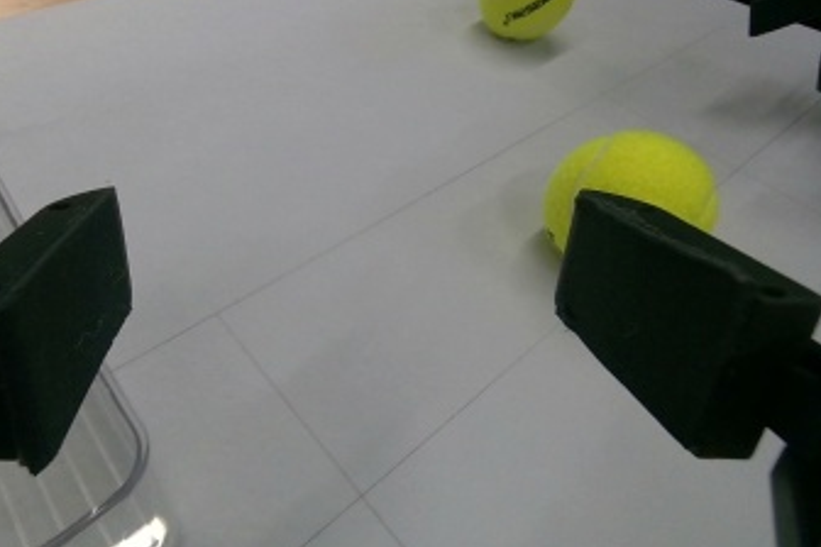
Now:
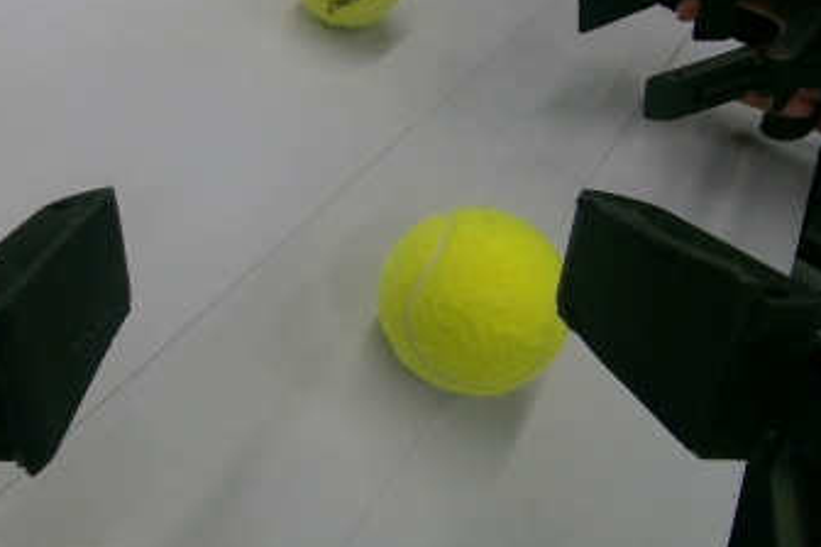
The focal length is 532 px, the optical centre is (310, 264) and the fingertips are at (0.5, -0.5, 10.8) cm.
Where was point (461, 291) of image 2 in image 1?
[619, 174]
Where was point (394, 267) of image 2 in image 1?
[562, 169]
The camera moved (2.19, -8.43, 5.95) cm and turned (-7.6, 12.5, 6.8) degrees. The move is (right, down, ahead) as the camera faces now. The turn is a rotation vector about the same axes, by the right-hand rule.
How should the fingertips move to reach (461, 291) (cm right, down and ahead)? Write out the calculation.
In image 1: (619, 174)
Lens distortion: small
Without the rotation = (619, 174) rotated by (7.6, -12.5, -6.8) degrees = (471, 84)
Disparity in y = 84 - 291 = -207 px
Pixels from centre = 84 - 264 = -180 px
Depth = (focal length * move down - pixels from centre * move ahead) / disparity = (532 * (-8.43) - (-180) * 5.95) / (-207) = (-4484.76 - (-1071)) / (-207) = -3413.76 / (-207) = 16.5 cm
Right of the camera = (x - centre x) * depth / focal length = (461 - 310) * 16.5 / 532 = 4.7 cm
Down from the camera = (y - centre y) * depth / focal length = (291 - 264) * 16.5 / 532 = 0.8 cm
From the fingertips = (right, down, depth) - fingertips = (4.7, 0.8, 16.5) - (0.5, -0.5, 10.8) = (4.2, 1.3, 5.7) cm
Between the fingers? no
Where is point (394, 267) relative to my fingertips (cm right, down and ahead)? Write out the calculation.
In image 1: (562, 169)
Lens distortion: small
Without the rotation = (562, 169) rotated by (7.6, -12.5, -6.8) degrees = (421, 82)
Disparity in y = 82 - 267 = -185 px
Pixels from centre = 82 - 264 = -182 px
Depth = (focal length * move down - pixels from centre * move ahead) / disparity = (532 * (-8.43) - (-182) * 5.95) / (-185) = (-4484.76 - (-1082.9)) / (-185) = -3401.86 / (-185) = 18.4 cm
Right of the camera = (x - centre x) * depth / focal length = (394 - 310) * 18.4 / 532 = 2.9 cm
Down from the camera = (y - centre y) * depth / focal length = (267 - 264) * 18.4 / 532 = 0.1 cm
From the fingertips = (right, down, depth) - fingertips = (2.9, 0.1, 18.4) - (0.5, -0.5, 10.8) = (2.4, 0.6, 7.6) cm
Between the fingers? no
